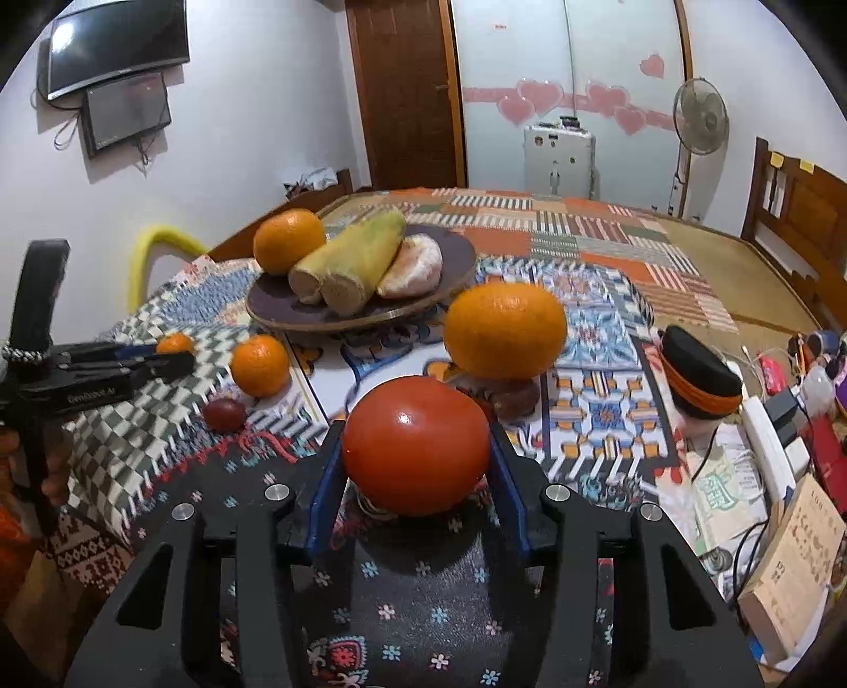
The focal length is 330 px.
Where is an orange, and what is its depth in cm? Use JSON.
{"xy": [504, 331], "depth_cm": 14.2}
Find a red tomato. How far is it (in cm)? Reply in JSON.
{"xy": [416, 452], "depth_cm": 9.1}
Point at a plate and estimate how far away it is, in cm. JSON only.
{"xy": [275, 307], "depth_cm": 24.5}
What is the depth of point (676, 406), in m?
0.297
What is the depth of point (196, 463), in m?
0.146
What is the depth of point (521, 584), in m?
0.094
